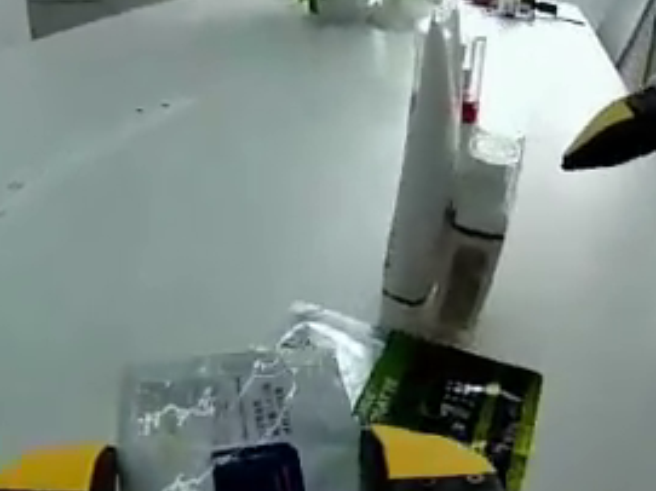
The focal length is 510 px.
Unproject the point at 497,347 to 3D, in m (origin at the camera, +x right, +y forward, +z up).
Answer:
(0.102, 0.290, -0.061)

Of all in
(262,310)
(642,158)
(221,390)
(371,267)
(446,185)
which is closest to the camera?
(221,390)

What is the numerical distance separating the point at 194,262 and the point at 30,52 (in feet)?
2.559

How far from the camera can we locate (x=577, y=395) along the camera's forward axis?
0.260 metres

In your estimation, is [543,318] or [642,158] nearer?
[543,318]

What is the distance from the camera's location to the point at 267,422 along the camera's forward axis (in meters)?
0.116

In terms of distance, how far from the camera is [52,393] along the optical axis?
23.8 cm

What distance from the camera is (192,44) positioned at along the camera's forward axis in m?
0.816

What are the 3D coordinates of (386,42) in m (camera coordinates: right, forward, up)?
(0.113, 0.854, 0.354)

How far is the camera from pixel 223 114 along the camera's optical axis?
55.3cm

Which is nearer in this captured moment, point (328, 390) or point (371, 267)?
point (328, 390)

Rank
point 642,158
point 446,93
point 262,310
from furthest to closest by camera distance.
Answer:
1. point 642,158
2. point 262,310
3. point 446,93

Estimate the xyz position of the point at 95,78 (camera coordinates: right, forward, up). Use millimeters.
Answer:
(-337, 669, 246)

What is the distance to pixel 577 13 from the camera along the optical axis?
4.767ft

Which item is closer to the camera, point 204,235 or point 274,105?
point 204,235

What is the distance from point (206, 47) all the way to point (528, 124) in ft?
1.768

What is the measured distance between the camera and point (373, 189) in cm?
42.9

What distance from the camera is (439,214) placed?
243mm

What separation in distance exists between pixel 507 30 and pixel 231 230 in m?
0.954

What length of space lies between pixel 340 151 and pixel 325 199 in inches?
3.51

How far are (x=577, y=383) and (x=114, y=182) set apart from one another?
0.394m

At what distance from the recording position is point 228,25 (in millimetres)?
950

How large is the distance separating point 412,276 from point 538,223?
190mm
